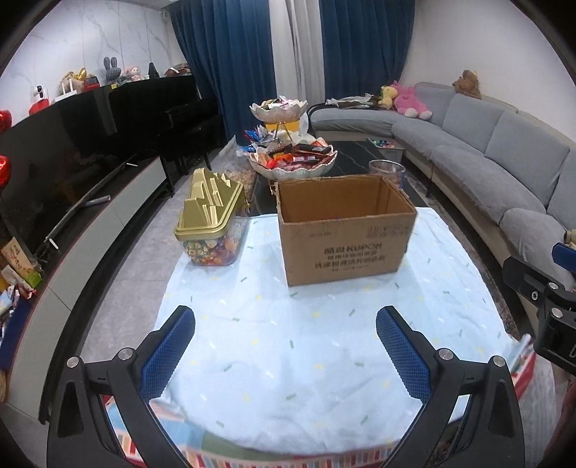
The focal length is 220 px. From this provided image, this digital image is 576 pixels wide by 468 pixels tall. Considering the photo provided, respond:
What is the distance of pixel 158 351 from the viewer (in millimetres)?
70

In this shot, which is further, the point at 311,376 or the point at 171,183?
the point at 171,183

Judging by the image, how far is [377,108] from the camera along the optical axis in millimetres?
1912

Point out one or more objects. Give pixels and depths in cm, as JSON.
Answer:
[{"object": "light blue cloth", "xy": [288, 342], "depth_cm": 33.7}, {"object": "gold lid", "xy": [212, 220], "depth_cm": 42.2}, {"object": "open cardboard box", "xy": [346, 230], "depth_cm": 33.3}, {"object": "two-tier shell tray", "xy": [288, 158], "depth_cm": 62.7}]

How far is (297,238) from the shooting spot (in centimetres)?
33.9

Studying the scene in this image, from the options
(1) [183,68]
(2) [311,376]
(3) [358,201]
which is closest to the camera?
(2) [311,376]

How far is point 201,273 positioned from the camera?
1.528 feet

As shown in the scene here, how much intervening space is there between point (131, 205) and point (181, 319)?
1483mm

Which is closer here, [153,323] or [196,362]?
[196,362]

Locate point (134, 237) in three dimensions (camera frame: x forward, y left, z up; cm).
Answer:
(129.6, 106.3, 5.4)

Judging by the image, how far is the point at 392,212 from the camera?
1.363 ft

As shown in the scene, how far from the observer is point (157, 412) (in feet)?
0.683

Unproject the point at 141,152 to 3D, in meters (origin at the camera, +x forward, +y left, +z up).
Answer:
(1.470, 1.218, 0.782)

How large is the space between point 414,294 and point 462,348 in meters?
0.152

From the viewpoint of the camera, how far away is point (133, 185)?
3.913 ft

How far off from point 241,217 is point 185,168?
188.2cm

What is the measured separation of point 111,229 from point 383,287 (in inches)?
53.77

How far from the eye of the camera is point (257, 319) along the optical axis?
14.71 inches
